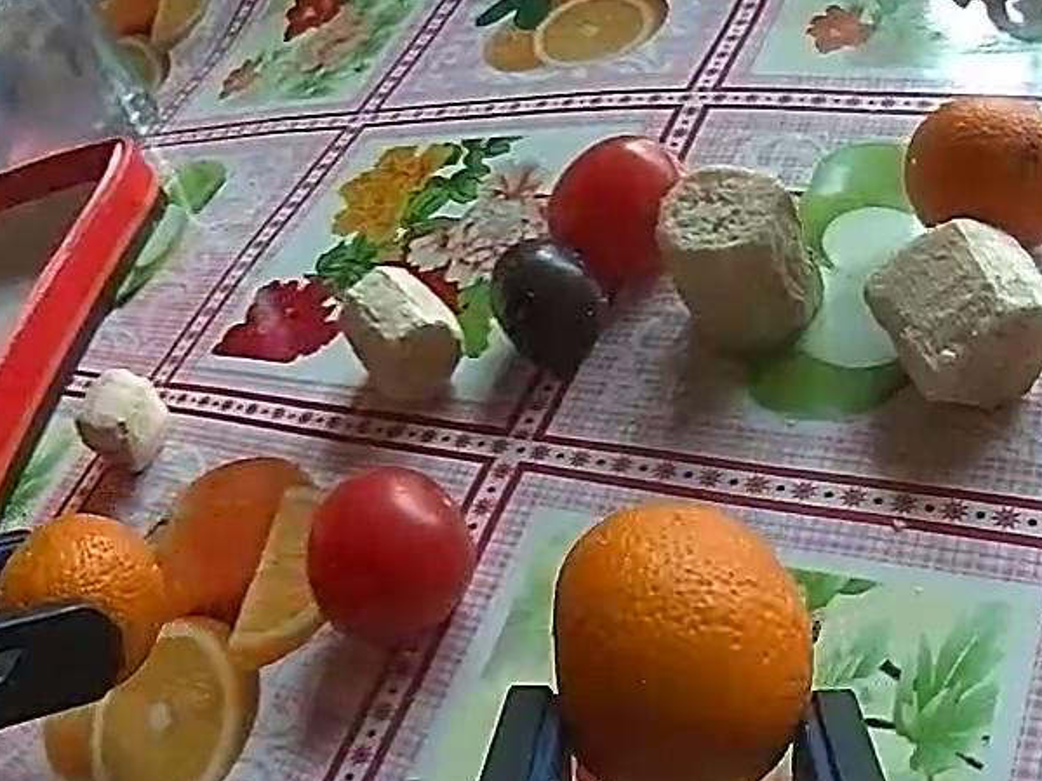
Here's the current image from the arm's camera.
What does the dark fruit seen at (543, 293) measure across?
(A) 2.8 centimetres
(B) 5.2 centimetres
(A) 2.8 centimetres
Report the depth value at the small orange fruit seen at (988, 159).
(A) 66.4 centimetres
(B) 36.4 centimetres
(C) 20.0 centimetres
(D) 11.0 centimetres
(C) 20.0 centimetres
